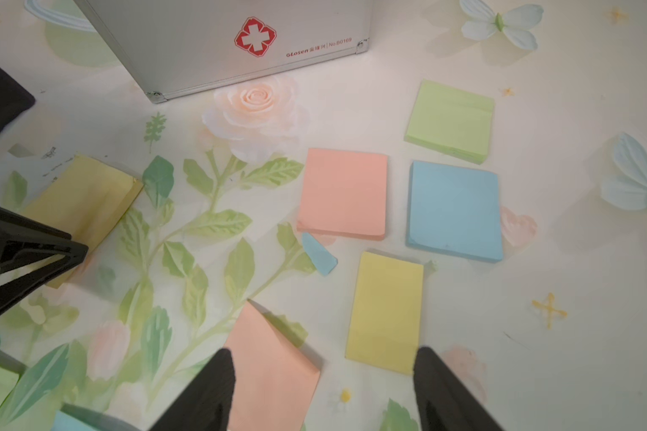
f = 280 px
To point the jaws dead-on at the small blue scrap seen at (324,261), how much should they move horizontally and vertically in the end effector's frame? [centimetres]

It's 0.2 cm to the left and 6.9 cm down.

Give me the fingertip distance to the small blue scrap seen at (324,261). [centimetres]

Looks like 15.0 cm.

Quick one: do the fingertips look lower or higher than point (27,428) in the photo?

In the photo, the fingertips appear higher than point (27,428).

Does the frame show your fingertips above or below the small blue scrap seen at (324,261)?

In the frame, the fingertips are below the small blue scrap seen at (324,261).

